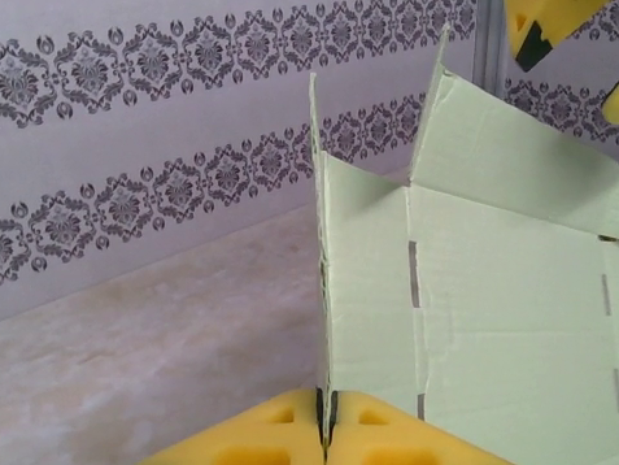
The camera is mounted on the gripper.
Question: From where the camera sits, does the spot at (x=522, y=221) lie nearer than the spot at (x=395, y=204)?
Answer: No

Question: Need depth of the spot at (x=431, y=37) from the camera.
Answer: About 28.0 inches

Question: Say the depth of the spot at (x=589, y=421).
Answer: About 8.0 inches

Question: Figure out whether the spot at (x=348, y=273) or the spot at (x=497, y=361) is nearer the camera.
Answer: The spot at (x=348, y=273)

